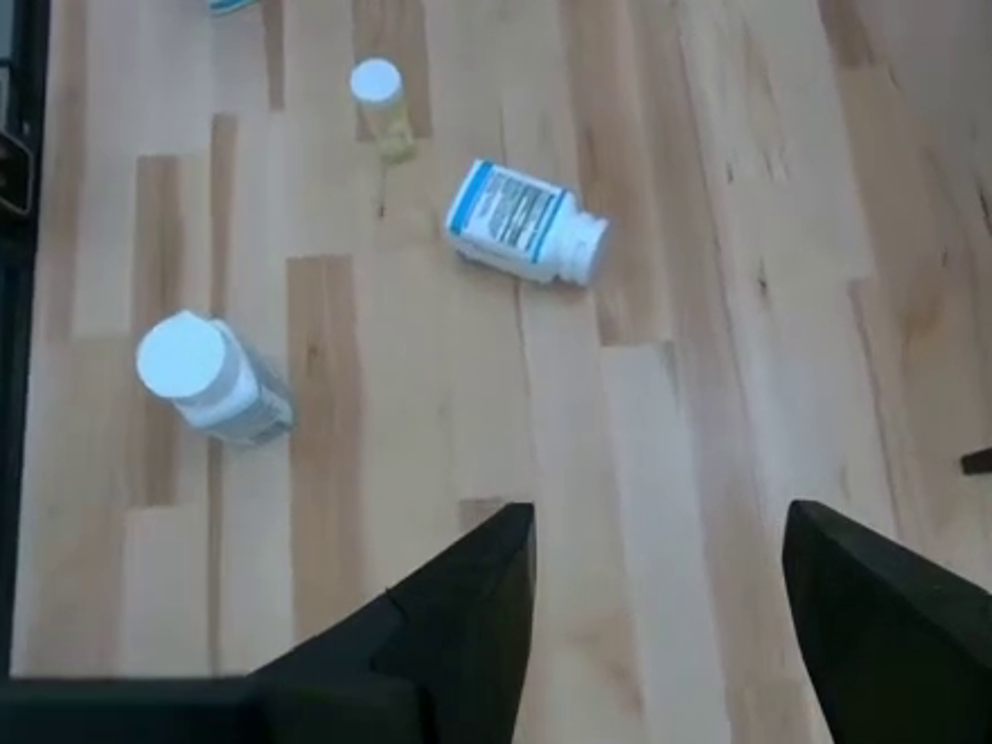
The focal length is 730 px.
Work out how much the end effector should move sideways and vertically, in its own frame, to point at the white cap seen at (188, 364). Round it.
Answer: left 20 centimeters, then down 4 centimeters
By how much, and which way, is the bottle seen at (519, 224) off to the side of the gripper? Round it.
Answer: left 5 centimeters
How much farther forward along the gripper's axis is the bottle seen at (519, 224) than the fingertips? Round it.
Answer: 31 centimeters
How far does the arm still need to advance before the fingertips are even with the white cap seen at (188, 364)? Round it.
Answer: 22 centimeters
